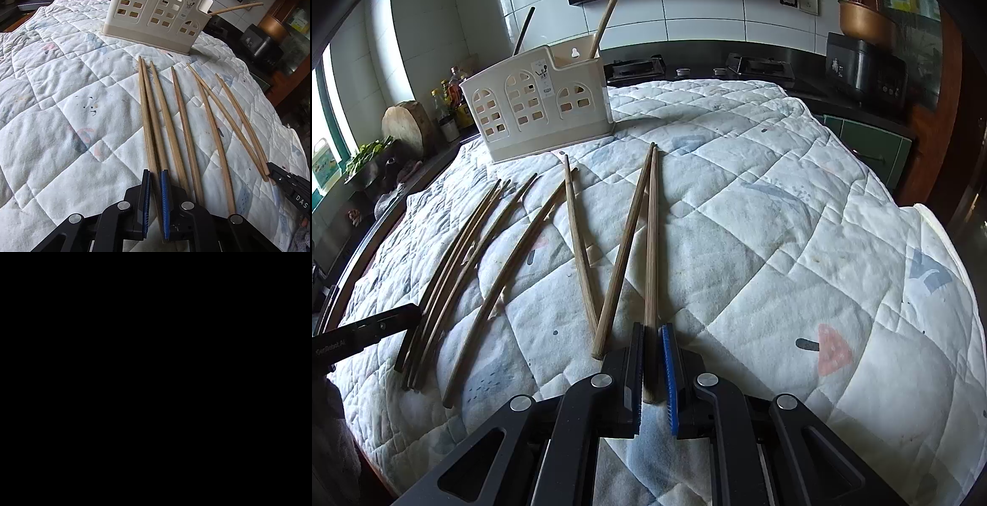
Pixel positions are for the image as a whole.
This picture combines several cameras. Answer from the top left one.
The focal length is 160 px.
### In this image, is the surface at x=58, y=86 over 8.9 cm away from the camera?
Yes

### In this image, is the surface at x=267, y=131 over 10 cm away from the camera?
Yes

### In this image, is the surface at x=170, y=135 over 10 cm away from the camera?
Yes

### In this image, is the surface at x=235, y=120 over 10 cm away from the camera?
Yes

